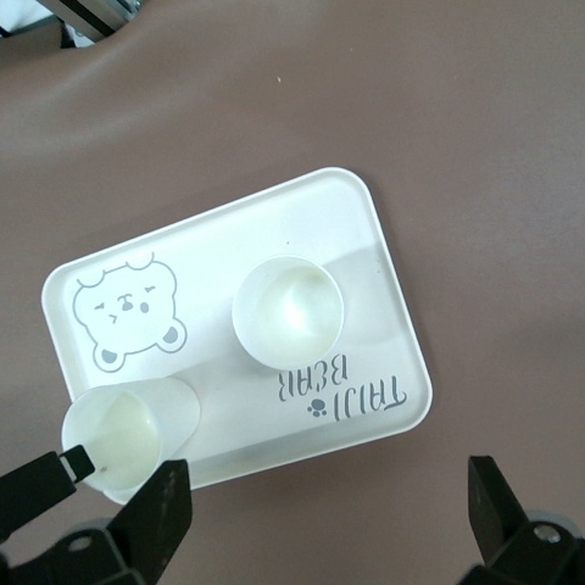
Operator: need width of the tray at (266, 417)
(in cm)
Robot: roughly 31.2 centimeters
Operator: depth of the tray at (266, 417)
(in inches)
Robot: 15.8 inches or so.
